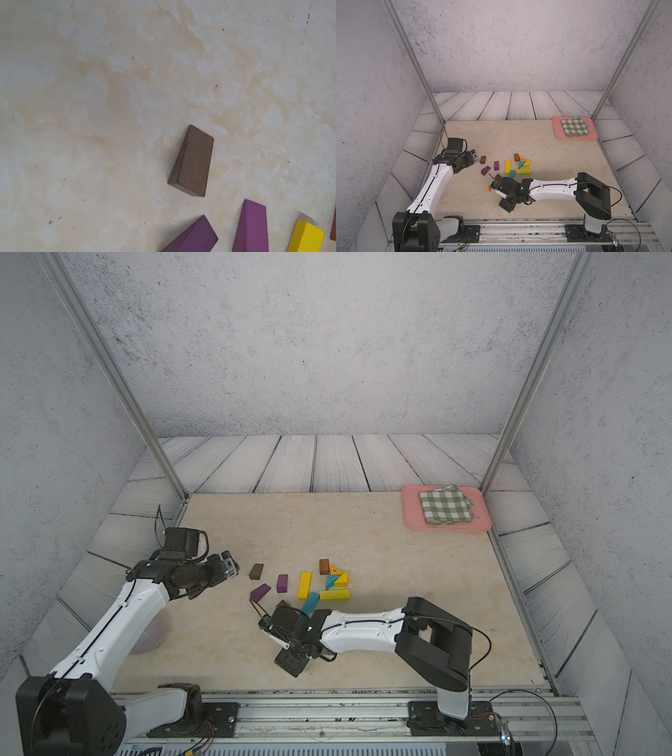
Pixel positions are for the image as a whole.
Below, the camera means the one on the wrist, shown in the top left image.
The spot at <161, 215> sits 9.0 in from the camera.
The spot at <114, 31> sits 9.7 in from the camera.
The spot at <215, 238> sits 9.4 in from the camera.
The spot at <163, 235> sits 8.9 in from the camera.
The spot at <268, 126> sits 11.4 in from the camera.
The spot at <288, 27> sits 12.6 in from the camera.
